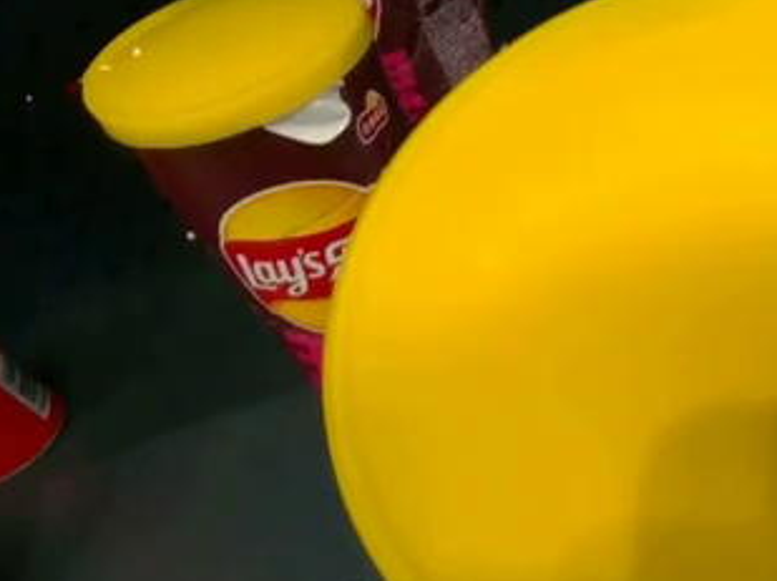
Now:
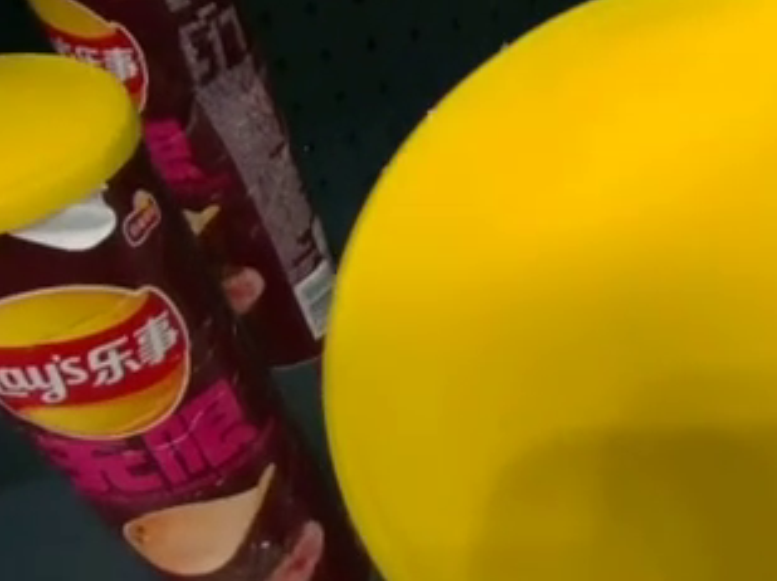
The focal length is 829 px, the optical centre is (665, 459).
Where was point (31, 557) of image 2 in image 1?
[279, 460]
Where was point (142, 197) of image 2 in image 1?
[373, 96]
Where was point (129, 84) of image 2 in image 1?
[364, 16]
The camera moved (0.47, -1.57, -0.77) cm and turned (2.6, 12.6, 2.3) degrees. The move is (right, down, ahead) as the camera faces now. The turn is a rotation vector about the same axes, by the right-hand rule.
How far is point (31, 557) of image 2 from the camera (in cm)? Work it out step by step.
In image 1: (279, 460)
Lens distortion: small
With the camera's turn undone = (279, 460) rotated by (-2.6, -12.6, -2.3) degrees = (28, 522)
Shift in y = 522 − 557 = -35 px
Pixels from centre = 522 − 459 = 63 px
Depth = (focal length × move down − pixels from centre × move ahead) ÷ shift = (829 × (-1.57) − 63 × (-0.77)) ÷ (-35) = (-1301.53 − (-48.51)) ÷ (-35) = -1253.02 ÷ (-35) = 35.8 cm
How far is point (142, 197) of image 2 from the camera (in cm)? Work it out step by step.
In image 1: (373, 96)
Lens distortion: small
With the camera's turn undone = (373, 96) rotated by (-2.6, -12.6, -2.3) degrees = (140, 119)
Shift in y = 119 − 197 = -78 px
Pixels from centre = 119 − 459 = -340 px
Depth = (focal length × move down − pixels from centre × move ahead) ÷ shift = (829 × (-1.57) − (-340) × (-0.77)) ÷ (-78) = (-1301.53 − 261.8) ÷ (-78) = -1563.33 ÷ (-78) = 20.0 cm
